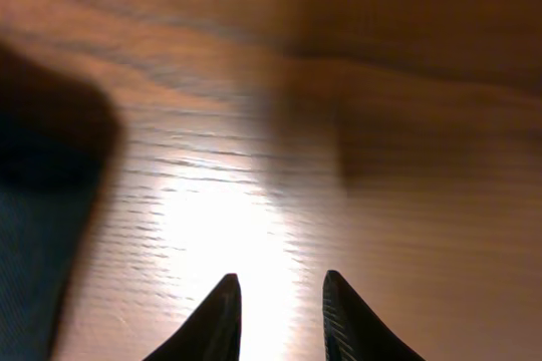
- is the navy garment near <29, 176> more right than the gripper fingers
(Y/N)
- N
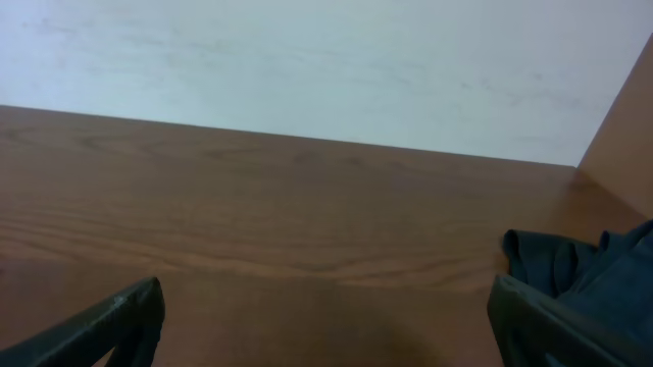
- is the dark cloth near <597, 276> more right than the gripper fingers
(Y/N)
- Y
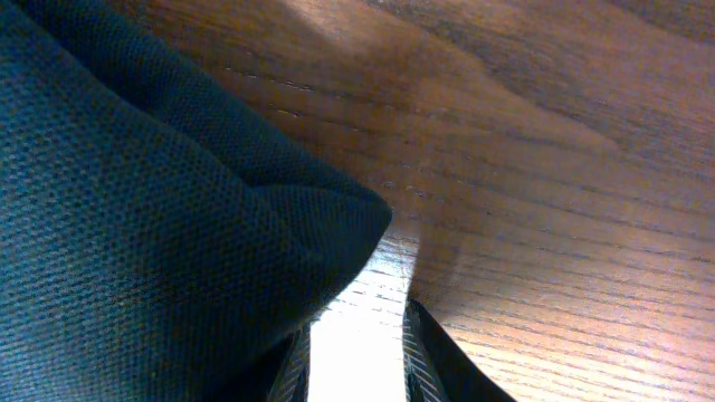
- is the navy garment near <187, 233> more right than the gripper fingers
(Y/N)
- N
